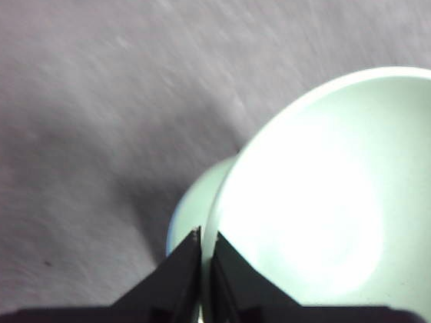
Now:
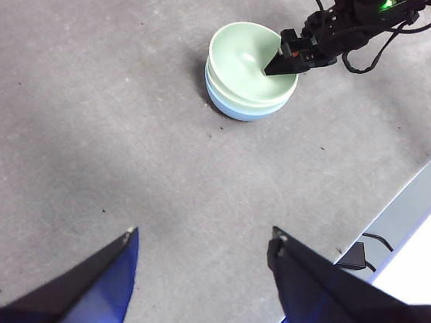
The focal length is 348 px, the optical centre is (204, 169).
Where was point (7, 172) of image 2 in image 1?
out of view
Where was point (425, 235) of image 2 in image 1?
out of view
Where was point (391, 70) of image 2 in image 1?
out of view
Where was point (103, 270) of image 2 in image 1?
on the gripper
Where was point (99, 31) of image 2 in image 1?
out of view
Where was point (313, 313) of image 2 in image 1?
on the gripper
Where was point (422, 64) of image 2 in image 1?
out of view
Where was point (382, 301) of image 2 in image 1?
on the gripper
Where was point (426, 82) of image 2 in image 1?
out of view
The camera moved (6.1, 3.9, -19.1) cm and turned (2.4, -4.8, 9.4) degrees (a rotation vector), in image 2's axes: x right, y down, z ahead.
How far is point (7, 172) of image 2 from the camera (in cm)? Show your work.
Match in image 1: out of view, so can't triangulate
Depth by eye ≈ 47.0 cm
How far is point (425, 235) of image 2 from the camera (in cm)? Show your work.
Match in image 1: out of view, so can't triangulate
Depth by eye ≈ 54.2 cm
